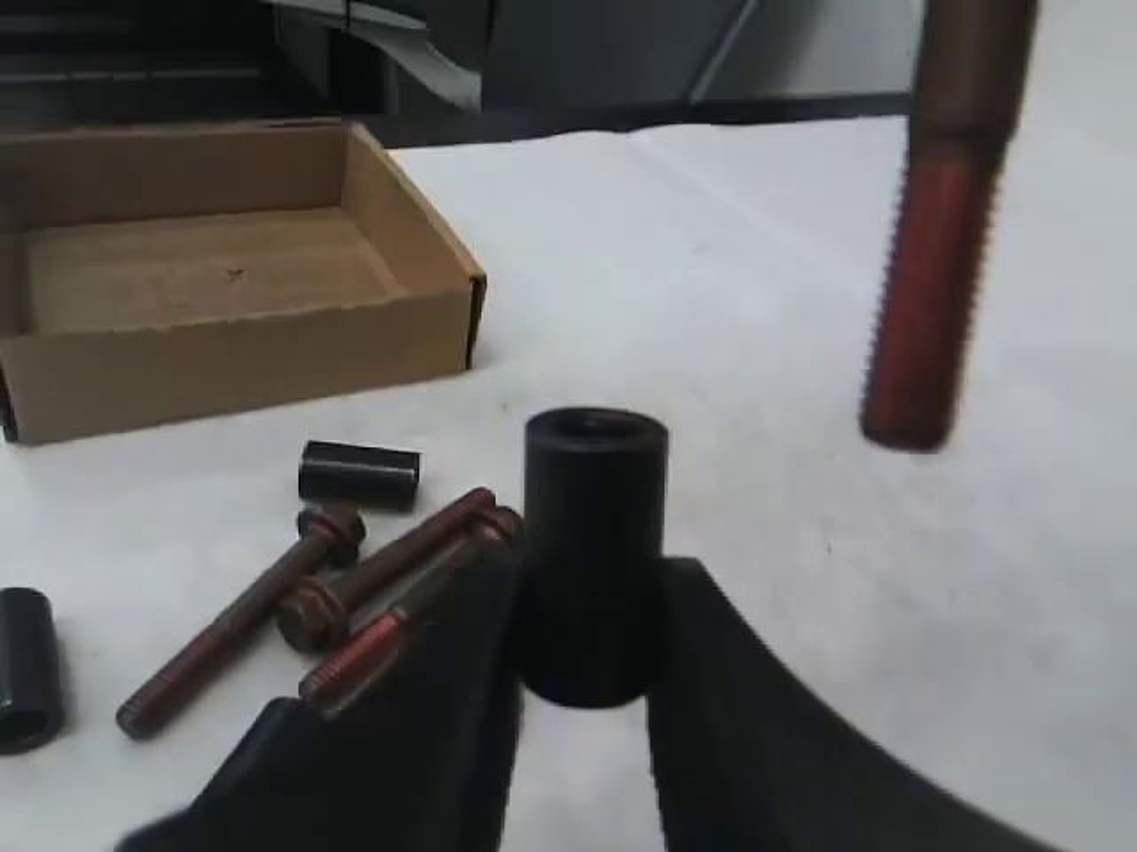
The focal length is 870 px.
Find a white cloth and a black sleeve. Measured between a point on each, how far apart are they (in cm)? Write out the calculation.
White cloth: at (747, 268), depth ≈ 44.5 cm
Black sleeve: at (594, 531), depth ≈ 10.2 cm
Gap in the image plane ≈ 11.6 cm
Depth gap = 44.5 − 10.2 = 34.3 cm
Total distance = √(gap in the image plane² + depth gap²) = √(11.6² + 34.3²) = 36.2 cm
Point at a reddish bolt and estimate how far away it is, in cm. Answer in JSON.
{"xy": [942, 231], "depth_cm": 8.7}
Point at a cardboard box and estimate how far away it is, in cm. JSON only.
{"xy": [231, 364], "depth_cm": 28.2}
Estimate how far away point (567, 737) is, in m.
0.21
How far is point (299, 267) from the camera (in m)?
0.38
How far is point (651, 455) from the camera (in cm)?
10.4
